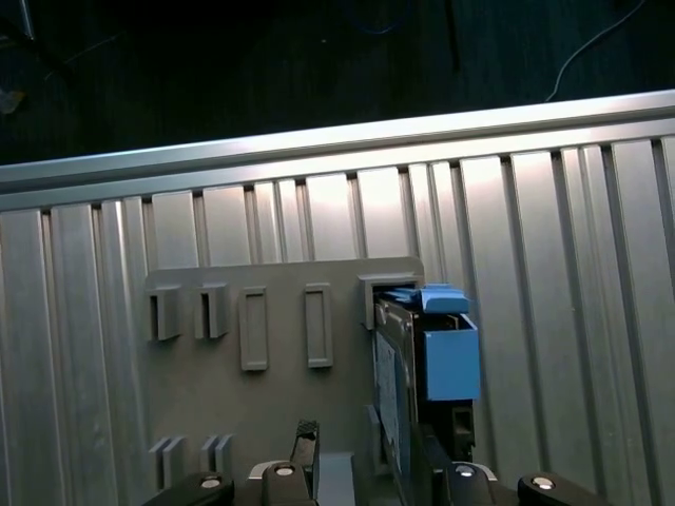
[request] What depth does the camera see the surface at <150, 464> at (inches)? Answer in JSON.
[reply] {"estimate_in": 11.1}
[request] I'd like the distance from the camera to the surface at <620, 294>. (Unit: inches) Answer in JSON.
[reply] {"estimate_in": 12.4}
[request] If I'm looking through this camera, how far away is the surface at <10, 332> (inches)? Answer in JSON.
[reply] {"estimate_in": 12.3}
[request] Give me the range from the camera to the surface at <613, 63>. (Unit: inches) Answer in JSON.
[reply] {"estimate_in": 45.5}
[request] Can you tell how far the surface at <303, 394> is from the camera (inches)? Answer in JSON.
[reply] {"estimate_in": 12.0}
